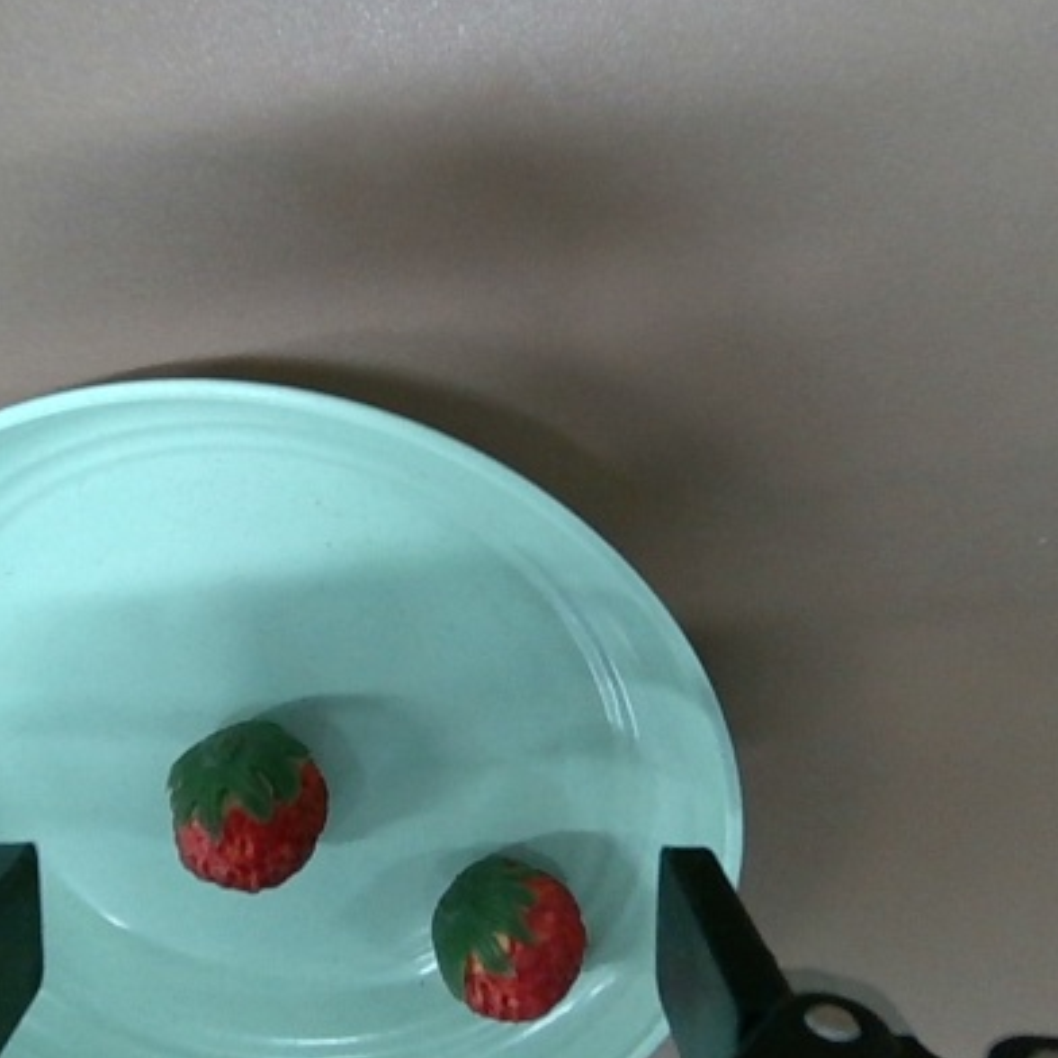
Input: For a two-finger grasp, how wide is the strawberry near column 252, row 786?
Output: Close to 3.0 centimeters.
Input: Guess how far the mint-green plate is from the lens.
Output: Close to 21.2 centimeters.
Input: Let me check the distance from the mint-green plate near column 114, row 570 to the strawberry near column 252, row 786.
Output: About 5.1 centimeters, straight-line.
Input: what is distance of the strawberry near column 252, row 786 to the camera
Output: Looks like 20.1 centimeters.
